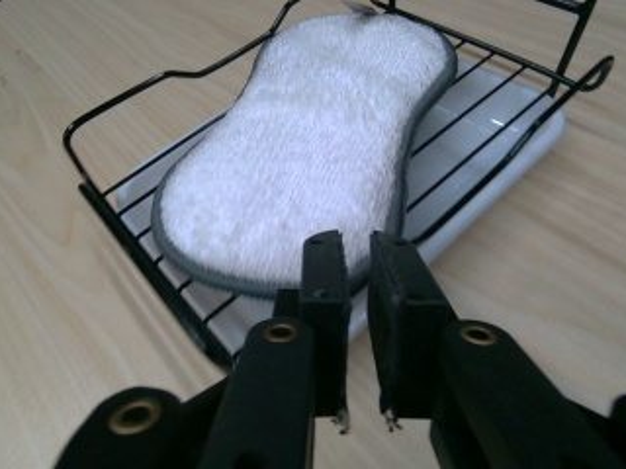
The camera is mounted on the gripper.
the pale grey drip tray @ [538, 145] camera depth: 184 mm
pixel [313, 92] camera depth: 176 mm
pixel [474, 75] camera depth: 210 mm
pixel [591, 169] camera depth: 203 mm
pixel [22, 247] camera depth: 227 mm
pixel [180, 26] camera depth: 339 mm
